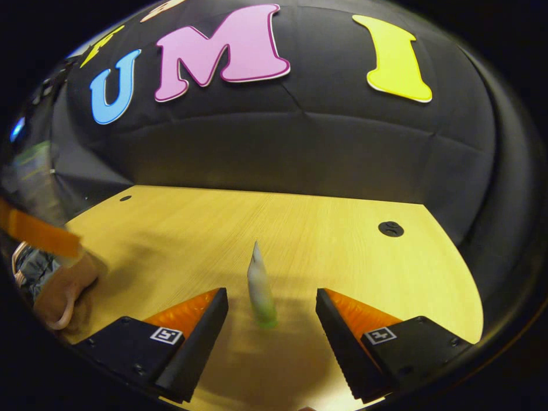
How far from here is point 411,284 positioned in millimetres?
190

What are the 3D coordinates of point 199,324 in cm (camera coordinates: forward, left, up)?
(8.1, 4.3, -7.9)

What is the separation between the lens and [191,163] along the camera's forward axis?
0.49m

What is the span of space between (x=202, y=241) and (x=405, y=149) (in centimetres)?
48.1

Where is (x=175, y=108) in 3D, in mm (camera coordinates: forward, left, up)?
(366, 252, 287)

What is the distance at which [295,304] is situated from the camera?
196 millimetres

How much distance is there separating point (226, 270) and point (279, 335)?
0.451 ft

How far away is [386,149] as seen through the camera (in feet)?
1.10

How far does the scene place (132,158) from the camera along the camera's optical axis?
0.52 metres

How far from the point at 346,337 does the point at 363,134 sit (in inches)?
15.45

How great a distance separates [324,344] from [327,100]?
44.2 centimetres

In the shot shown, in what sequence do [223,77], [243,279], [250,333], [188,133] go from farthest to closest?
[188,133], [223,77], [243,279], [250,333]

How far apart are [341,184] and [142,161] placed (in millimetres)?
649

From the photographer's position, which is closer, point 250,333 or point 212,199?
point 250,333

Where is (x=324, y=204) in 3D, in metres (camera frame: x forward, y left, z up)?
(0.433, -0.121, 0.003)

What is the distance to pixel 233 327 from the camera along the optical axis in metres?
0.17

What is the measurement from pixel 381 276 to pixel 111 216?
0.73m

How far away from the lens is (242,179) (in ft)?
1.64

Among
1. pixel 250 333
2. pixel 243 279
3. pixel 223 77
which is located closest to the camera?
pixel 250 333

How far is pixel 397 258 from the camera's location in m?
0.24

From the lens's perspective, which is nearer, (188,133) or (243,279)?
(243,279)

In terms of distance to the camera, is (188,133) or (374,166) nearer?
(374,166)

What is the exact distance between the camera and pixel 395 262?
238mm
